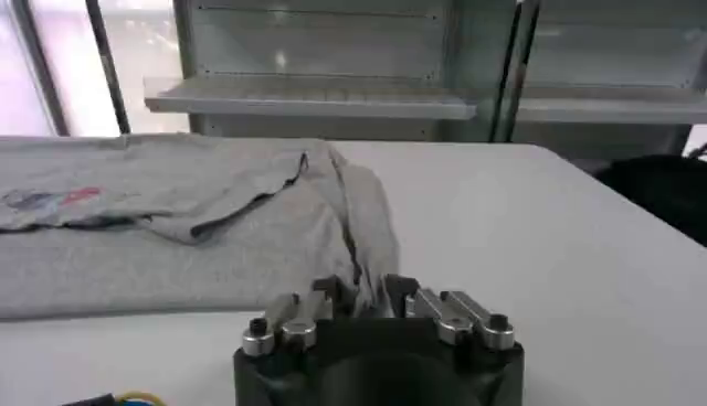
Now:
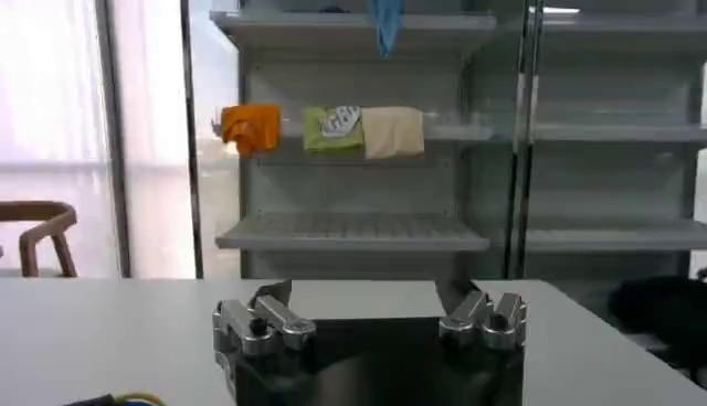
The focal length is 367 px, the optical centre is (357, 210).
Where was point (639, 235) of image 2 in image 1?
[644, 108]
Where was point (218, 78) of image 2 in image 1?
out of view
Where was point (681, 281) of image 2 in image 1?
[674, 159]
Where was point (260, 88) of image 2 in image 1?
out of view
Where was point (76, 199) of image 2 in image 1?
out of view
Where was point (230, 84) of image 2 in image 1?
out of view
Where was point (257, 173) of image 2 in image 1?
[200, 20]
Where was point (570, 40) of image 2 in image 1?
out of view
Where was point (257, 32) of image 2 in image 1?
out of view
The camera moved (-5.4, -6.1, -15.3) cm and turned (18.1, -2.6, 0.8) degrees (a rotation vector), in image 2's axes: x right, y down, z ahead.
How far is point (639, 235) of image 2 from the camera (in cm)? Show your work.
Same point in image 1: (644, 108)
Lens distortion: small
Without the rotation = (644, 108) rotated by (-18.1, 2.6, -0.8) degrees = (659, 221)
Disparity in x = 659 - 639 = 20 px
Pixels from centre = 659 - 357 = 302 px
Depth = (focal length · move right - pixels from centre · move ahead) / disparity = (367 · (-5.4) - 302 · (-15.3)) / 20 = (-1981.8 - (-4620.6)) / 20 = 2638.8 / 20 = 131.9 cm
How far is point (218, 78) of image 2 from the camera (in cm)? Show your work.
Same point in image 1: out of view, so can't triangulate
Estimated depth ≈ 129.0 cm
